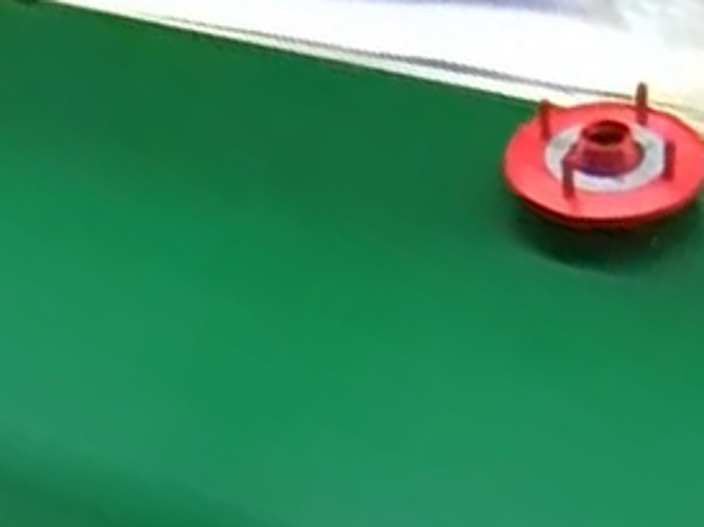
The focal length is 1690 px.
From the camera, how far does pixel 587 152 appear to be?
708 millimetres

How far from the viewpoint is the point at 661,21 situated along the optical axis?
76.4cm

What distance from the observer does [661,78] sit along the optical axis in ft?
2.508

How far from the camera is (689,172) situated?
0.699 meters

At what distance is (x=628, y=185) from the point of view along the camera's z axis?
2.293 ft

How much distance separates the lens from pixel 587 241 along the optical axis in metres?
0.727

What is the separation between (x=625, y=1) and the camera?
0.800 metres

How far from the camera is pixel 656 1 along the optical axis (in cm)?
77.1
